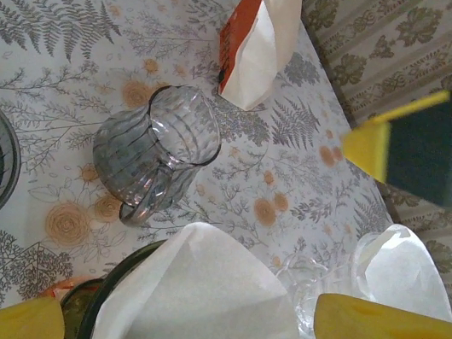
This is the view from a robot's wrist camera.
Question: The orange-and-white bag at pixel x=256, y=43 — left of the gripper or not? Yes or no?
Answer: no

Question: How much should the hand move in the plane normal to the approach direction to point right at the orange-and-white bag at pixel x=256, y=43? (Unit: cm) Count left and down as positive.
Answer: (-9.1, -5.4)

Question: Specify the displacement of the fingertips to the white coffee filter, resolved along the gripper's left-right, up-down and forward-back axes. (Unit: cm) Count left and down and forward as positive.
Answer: (-0.6, 6.9, 6.1)

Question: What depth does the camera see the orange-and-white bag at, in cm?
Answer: 41.9

